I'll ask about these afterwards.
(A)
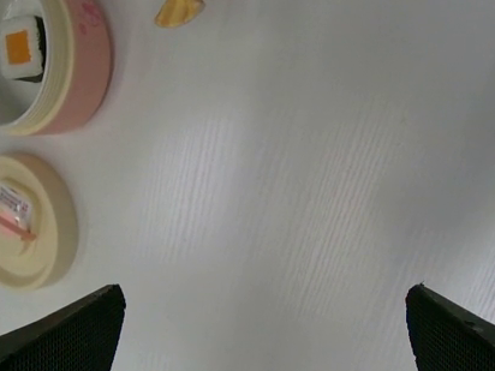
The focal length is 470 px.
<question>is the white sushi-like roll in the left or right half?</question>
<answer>left</answer>
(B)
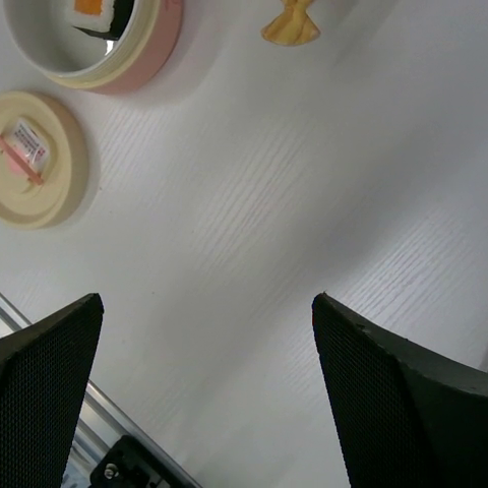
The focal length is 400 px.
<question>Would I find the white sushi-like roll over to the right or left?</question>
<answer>left</answer>
